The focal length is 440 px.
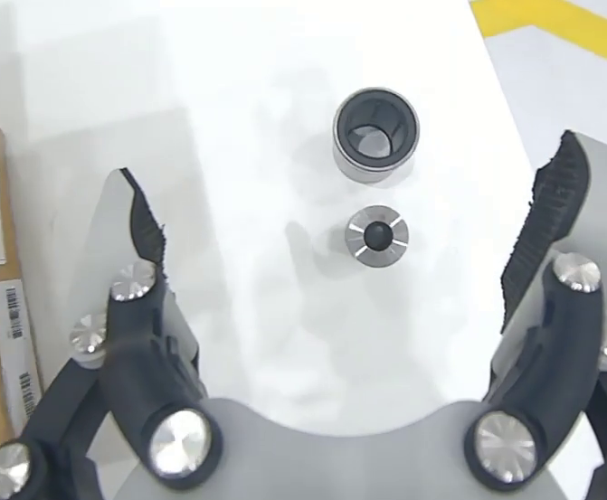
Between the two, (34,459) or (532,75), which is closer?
(34,459)

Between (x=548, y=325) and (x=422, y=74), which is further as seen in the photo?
(x=422, y=74)

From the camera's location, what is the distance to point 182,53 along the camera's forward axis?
0.321 m

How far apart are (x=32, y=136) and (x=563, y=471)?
45.7cm

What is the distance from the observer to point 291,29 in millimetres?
312

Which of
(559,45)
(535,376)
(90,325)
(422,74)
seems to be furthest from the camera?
(559,45)

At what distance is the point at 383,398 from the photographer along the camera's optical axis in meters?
0.319

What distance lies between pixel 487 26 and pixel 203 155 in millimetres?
829

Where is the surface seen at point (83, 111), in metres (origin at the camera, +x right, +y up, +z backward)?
(-0.169, 0.104, -0.329)

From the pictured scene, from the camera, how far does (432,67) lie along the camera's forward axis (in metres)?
0.303

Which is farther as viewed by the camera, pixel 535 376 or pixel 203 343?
pixel 203 343

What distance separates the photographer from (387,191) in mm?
312

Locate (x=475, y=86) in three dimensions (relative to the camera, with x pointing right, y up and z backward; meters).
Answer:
(0.129, 0.122, -0.300)

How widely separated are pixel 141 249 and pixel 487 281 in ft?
0.876

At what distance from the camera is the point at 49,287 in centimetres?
33.6

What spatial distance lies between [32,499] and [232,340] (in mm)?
250

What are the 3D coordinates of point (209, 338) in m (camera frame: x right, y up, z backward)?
(-0.066, -0.059, -0.328)

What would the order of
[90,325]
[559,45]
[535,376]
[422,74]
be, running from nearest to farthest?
[535,376]
[90,325]
[422,74]
[559,45]

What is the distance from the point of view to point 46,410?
91 mm

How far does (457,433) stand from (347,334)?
0.256 meters

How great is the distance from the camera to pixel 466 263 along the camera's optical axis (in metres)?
0.309

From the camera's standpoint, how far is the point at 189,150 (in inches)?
12.75

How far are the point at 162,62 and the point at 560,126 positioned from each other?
0.843 meters
